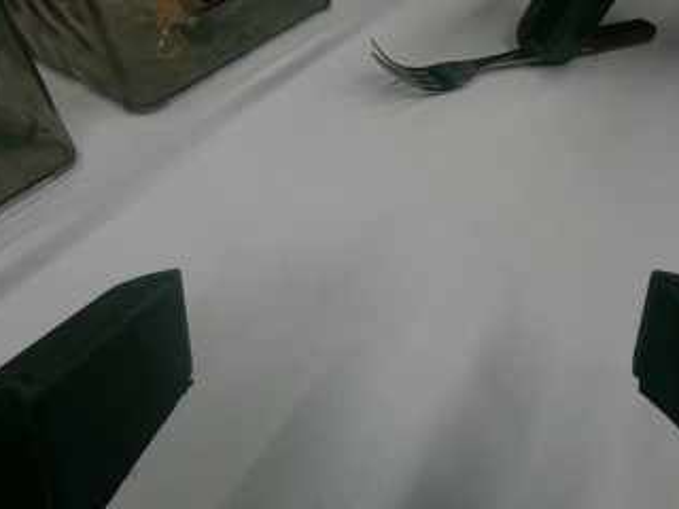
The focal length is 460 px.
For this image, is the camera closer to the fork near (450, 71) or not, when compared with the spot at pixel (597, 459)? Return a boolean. false
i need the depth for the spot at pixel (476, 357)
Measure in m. around 0.143 meters
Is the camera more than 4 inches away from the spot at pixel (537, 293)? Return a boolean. true
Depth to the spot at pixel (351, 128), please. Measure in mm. around 211 millimeters
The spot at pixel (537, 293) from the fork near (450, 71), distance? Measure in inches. around 5.4 inches
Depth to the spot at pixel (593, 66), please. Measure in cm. around 26.0 centimeters
